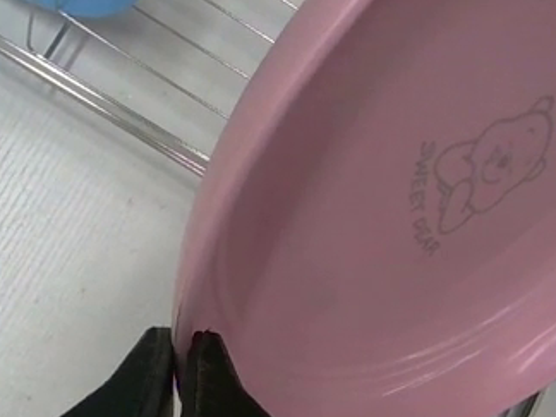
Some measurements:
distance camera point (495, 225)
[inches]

Roughly 8.1 in.

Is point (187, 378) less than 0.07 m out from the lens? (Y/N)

N.

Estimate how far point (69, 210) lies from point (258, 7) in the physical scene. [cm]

Roughly 18.9 cm.

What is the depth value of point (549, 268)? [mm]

Roughly 230 mm.

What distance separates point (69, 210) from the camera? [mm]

Roughly 426 mm.

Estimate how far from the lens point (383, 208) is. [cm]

Roughly 17.5 cm.

